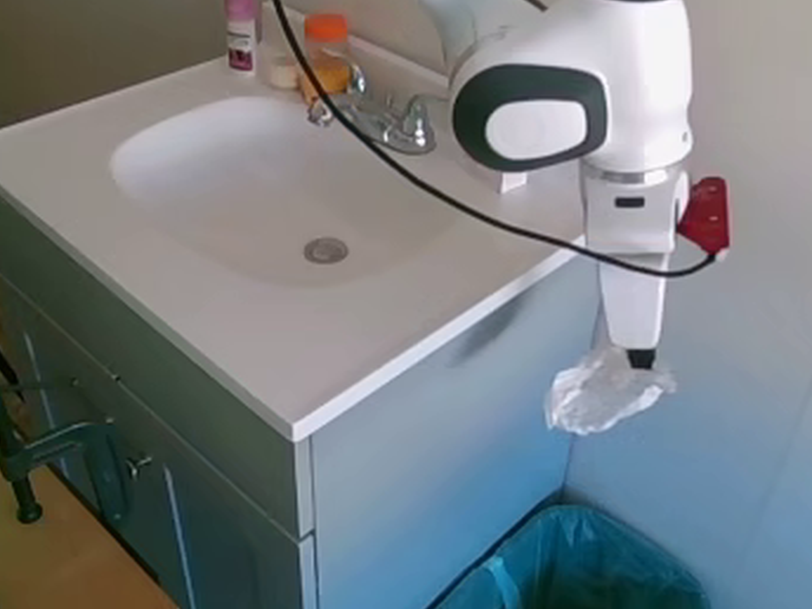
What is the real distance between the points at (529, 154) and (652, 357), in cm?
25.5
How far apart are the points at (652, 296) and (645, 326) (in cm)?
2.6
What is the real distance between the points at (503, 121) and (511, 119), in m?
0.005
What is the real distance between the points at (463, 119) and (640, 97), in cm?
12.4
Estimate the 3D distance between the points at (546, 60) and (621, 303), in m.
0.184
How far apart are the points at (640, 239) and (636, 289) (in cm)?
3.8
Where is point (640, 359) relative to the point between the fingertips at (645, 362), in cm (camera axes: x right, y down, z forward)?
-0.7, -0.3, -1.2
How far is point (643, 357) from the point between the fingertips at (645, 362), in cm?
1.7
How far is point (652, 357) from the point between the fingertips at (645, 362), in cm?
1.9
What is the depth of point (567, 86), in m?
0.626
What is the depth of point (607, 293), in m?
0.675
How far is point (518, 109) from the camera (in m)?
0.631
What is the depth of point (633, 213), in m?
0.665
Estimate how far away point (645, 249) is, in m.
0.657
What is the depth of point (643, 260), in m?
0.665
